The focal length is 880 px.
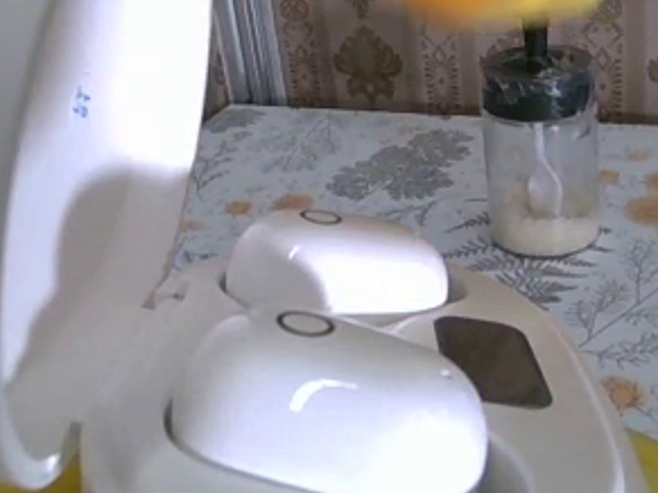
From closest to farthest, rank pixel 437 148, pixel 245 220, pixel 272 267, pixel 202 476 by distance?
pixel 202 476 < pixel 272 267 < pixel 245 220 < pixel 437 148

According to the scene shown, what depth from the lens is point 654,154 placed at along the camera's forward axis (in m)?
0.604

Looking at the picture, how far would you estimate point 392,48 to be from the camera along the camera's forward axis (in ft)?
2.553

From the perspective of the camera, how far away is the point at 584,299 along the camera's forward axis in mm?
467

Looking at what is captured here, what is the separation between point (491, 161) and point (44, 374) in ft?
1.497

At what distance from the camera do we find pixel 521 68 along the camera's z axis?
0.471 metres

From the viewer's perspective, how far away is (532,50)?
47.5 centimetres

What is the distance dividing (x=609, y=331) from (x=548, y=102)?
12.2 centimetres

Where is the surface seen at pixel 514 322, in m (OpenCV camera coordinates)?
(0.016, 0.006, 0.078)

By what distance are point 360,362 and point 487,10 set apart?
3.4 centimetres

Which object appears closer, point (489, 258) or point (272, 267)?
point (272, 267)

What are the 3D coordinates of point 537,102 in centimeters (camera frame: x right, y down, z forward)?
(11.1, -7.7, 46.3)

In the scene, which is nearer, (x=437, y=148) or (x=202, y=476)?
(x=202, y=476)

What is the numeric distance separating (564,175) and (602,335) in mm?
96

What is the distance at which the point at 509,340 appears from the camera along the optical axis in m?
0.075

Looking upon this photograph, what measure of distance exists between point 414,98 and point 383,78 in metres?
0.035

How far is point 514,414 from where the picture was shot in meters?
0.064

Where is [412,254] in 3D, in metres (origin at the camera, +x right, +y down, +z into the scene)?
(0.008, 0.001, 0.081)

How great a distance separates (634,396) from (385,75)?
46.1 centimetres

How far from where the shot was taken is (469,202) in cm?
58.1

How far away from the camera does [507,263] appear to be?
1.665ft

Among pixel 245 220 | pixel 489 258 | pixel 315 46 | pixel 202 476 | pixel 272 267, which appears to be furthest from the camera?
pixel 315 46
